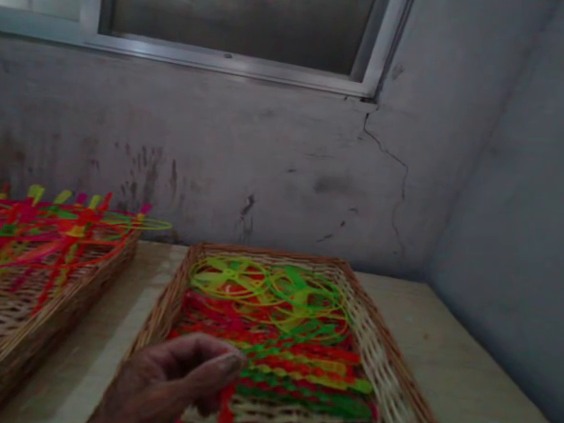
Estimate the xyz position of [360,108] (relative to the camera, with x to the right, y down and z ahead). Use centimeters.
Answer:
(17.4, -30.4, 61.8)

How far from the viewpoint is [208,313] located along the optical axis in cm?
52.4

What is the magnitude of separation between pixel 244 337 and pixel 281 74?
641mm

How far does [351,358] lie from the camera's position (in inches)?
19.26

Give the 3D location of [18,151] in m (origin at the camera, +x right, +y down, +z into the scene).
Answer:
(-0.589, -0.179, 0.638)

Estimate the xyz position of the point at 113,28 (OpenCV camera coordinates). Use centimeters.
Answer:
(-40.1, -57.2, 60.5)

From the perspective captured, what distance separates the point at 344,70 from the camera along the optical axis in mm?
676

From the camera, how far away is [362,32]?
24.64 inches

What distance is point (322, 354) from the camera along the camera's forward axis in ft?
1.577

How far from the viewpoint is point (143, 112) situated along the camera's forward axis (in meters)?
0.594

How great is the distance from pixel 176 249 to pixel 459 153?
0.742m

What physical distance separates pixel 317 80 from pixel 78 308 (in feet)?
2.304

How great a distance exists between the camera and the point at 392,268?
85.8 cm

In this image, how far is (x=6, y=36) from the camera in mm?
518

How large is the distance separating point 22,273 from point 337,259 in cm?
56.1

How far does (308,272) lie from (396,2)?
79.8 cm

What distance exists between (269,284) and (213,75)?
55.1 centimetres

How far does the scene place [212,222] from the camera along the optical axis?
0.748 m
